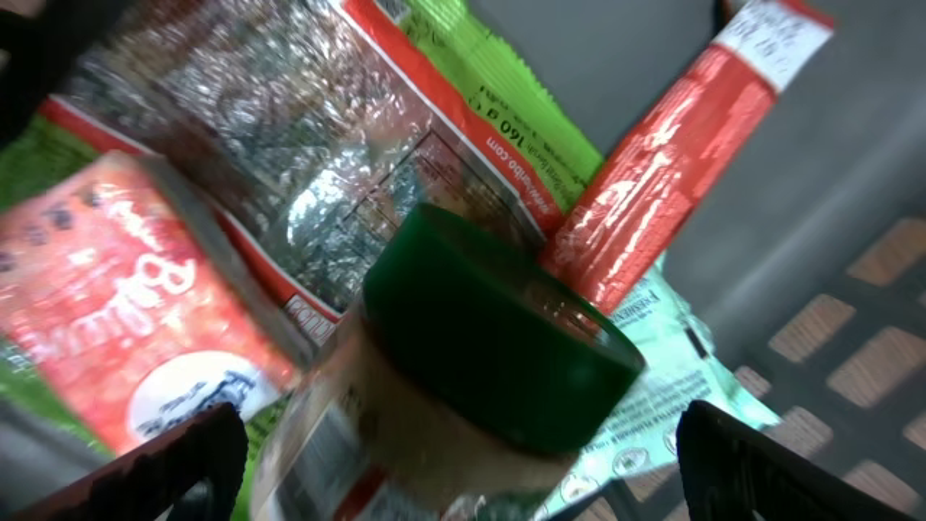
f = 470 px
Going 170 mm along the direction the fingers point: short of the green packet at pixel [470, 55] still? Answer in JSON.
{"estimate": false}

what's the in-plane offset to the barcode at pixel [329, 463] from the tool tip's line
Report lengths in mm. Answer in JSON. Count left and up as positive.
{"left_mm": 25, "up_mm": -2}

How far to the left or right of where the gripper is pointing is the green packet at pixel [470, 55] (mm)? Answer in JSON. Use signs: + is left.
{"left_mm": -3}

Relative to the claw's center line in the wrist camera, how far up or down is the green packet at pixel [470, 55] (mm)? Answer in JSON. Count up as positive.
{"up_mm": 66}

